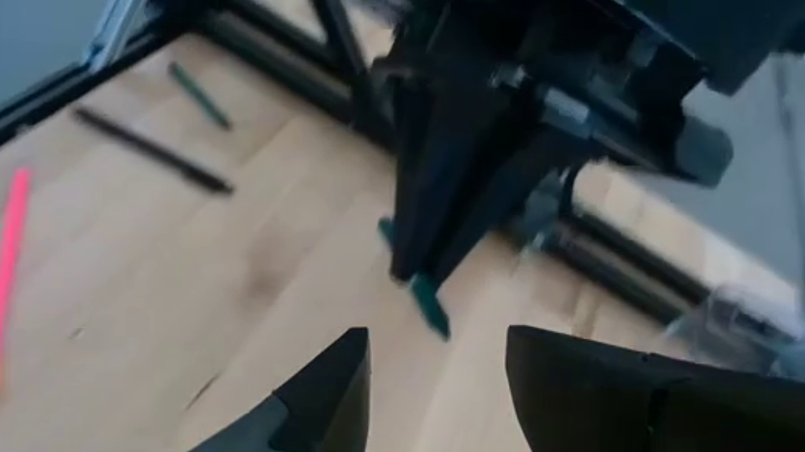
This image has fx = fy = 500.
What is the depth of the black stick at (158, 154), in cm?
40.9
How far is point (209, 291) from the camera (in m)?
0.37
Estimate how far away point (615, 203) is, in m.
0.59
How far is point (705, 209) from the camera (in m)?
2.35
